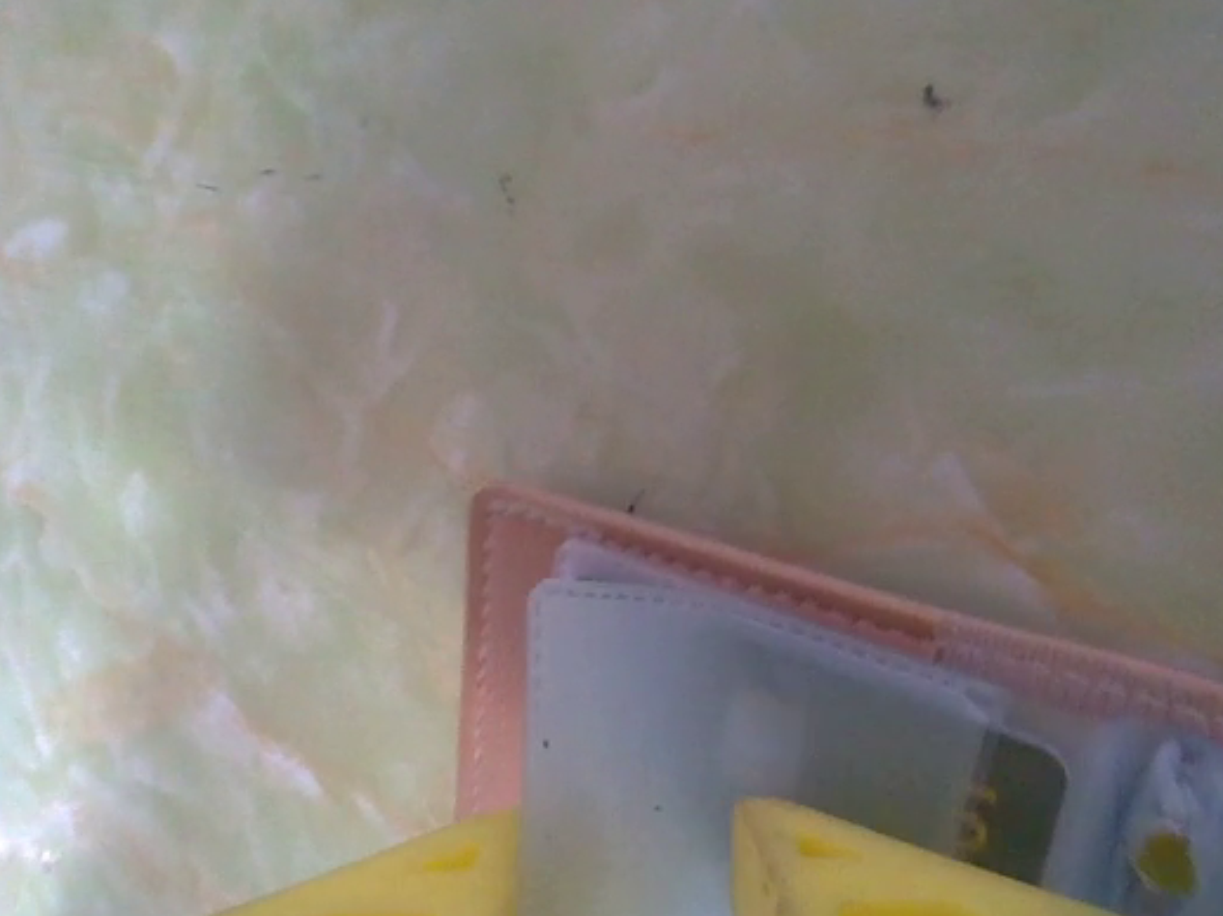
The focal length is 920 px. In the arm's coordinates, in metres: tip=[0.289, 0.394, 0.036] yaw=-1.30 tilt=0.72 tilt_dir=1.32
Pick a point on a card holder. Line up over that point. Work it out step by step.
Card holder: at (482, 626)
Going straight down, the gripper lands at: (709, 795)
Gap right in the image ≈ -0.038 m
Gap up in the image ≈ 0.014 m
Image right, in the arm's axes = (cos(yaw), sin(yaw)) = (cos(-1.30), sin(-1.30)) = (0.267, -0.964)
Image up, in the arm's axes = (-sin(yaw), cos(yaw)) = (0.964, 0.267)
Move = gap right · image right + gap up · image up = -0.038 · (0.267, -0.964) + 0.014 · (0.964, 0.267) = (0.003, 0.040) m
Target = tip + move = (0.289, 0.394) + (0.003, 0.040) = (0.292, 0.434) m
Length of the move = √(0.003² + 0.040²) = 0.040 m
Lined up to begin with (within 0.02 m)? 0.040 ≥ 0.02, so no
